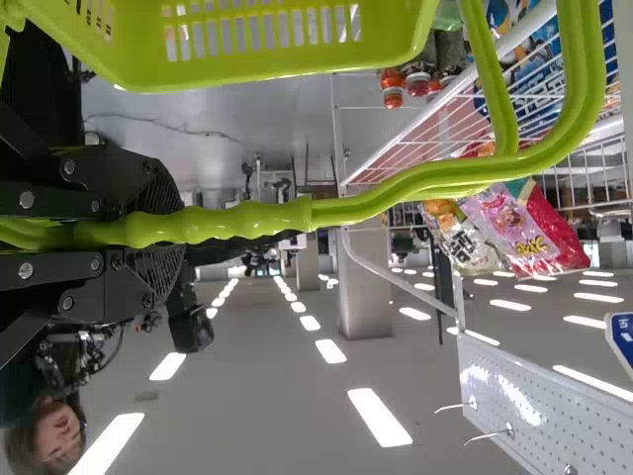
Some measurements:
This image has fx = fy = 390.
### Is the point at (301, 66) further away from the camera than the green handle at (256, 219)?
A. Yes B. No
A. Yes

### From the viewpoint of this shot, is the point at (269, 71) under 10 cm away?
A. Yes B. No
B. No

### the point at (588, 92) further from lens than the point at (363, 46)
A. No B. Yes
A. No

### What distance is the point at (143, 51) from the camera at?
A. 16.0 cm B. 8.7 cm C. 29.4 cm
C. 29.4 cm

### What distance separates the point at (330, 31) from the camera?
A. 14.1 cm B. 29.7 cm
B. 29.7 cm

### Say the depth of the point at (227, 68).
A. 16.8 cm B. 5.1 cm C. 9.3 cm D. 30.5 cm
D. 30.5 cm

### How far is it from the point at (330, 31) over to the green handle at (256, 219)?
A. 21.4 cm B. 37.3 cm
A. 21.4 cm

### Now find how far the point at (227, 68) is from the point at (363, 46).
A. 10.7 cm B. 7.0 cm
A. 10.7 cm

